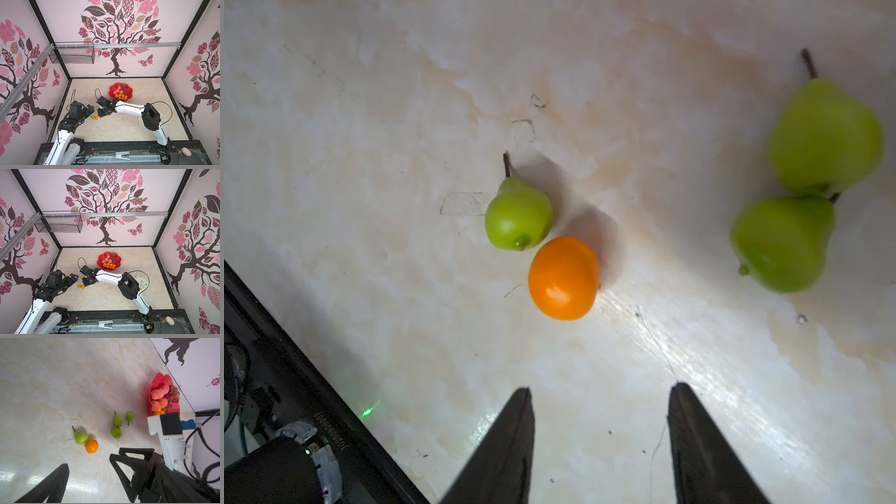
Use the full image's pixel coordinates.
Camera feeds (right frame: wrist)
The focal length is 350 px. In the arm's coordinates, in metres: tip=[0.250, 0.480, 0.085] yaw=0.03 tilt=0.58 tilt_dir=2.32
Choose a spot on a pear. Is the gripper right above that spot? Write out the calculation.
Pear: pixel (520, 214)
Where the gripper would land: (659, 319)
Offset right in the image ≈ -0.054 m
Offset up in the image ≈ 0.045 m
Image right, in the arm's axes = (cos(yaw), sin(yaw)) = (cos(0.03), sin(0.03)) = (1.000, 0.030)
Image up, in the arm's axes = (-sin(yaw), cos(yaw)) = (-0.030, 1.000)
Move = offset right × image right + offset up × image up = -0.054 × (1.000, 0.030) + 0.045 × (-0.030, 1.000) = (-0.055, 0.043) m
New position = tip + move = (0.250, 0.480) + (-0.055, 0.043) = (0.195, 0.523) m
Length of the move = √((-0.055)² + 0.043²) = 0.070 m
Lined up (within 0.02 m)? 0.070 ≥ 0.02, so no
